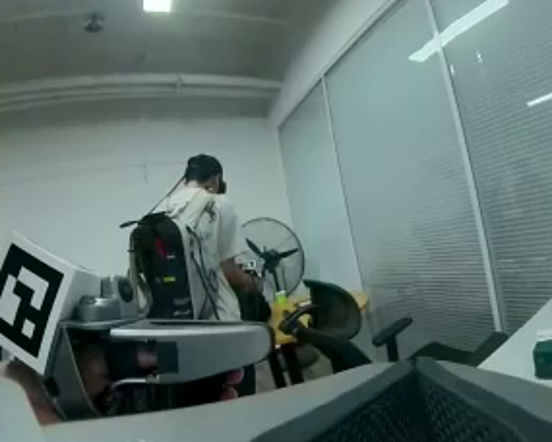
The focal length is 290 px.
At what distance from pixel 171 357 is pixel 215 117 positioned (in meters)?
3.251

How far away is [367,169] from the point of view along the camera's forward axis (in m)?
1.729

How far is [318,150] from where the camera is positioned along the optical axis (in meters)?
2.290

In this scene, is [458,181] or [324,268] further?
[324,268]

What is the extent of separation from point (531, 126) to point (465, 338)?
1046mm

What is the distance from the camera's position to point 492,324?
99.5 cm

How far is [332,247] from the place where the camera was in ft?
7.586

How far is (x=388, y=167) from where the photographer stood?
152.9 centimetres

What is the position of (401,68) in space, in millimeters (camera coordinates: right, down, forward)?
(589, -807, 1321)

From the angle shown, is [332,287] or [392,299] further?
[392,299]

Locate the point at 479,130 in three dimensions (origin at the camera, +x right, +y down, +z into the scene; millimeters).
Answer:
(783, -381, 946)

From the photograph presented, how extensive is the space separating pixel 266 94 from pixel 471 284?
8.447 ft

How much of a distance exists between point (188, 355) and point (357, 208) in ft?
5.988

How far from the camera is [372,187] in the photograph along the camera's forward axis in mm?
1695

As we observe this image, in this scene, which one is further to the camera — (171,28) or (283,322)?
(171,28)

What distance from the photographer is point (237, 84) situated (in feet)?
8.825

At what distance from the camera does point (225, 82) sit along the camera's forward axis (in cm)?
266.4

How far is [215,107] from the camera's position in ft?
10.385

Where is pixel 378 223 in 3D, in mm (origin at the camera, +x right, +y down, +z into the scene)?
(600, 19, 1691)

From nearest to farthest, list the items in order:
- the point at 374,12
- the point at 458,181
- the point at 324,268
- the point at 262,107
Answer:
1. the point at 458,181
2. the point at 374,12
3. the point at 324,268
4. the point at 262,107

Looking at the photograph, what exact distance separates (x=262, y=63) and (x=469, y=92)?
9.478 feet

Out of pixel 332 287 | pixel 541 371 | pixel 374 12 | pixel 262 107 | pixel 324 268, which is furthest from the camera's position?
pixel 262 107

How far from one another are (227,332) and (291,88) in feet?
9.122
